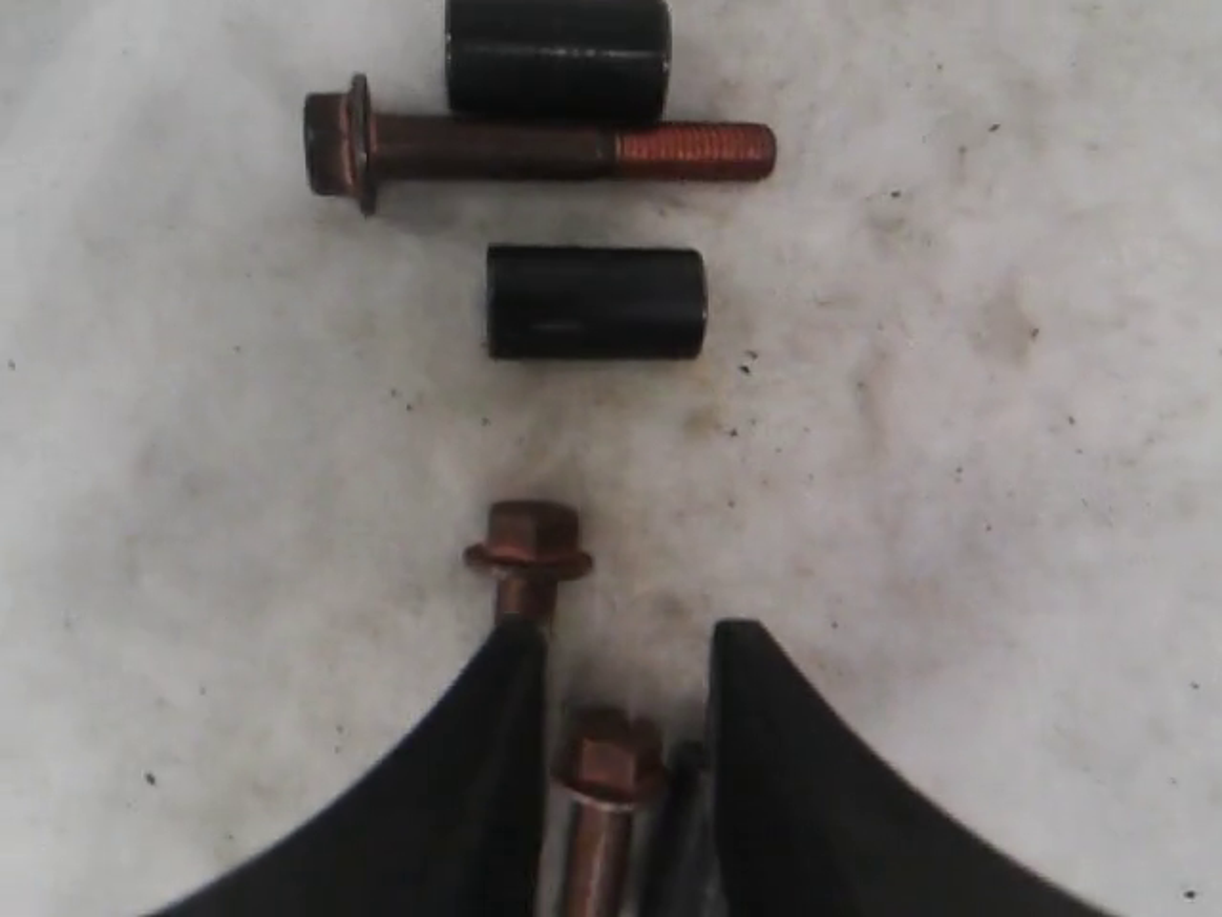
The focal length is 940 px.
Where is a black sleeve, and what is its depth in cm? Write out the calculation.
Pixel: (596, 298)
Edge pixels: (488, 301), (708, 306)
Apparent size = √((708 - 488)² + (306 - 301)²) = 220 px
Actual size ≈ 3.3 cm
Distance from the camera = focal length × actual size / apparent size = 940 × 3.3 / 220 = 14.1 cm
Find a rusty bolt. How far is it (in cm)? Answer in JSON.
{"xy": [608, 763], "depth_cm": 14.6}
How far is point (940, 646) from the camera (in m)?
0.166
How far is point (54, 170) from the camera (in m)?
0.150
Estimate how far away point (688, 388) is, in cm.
16.1
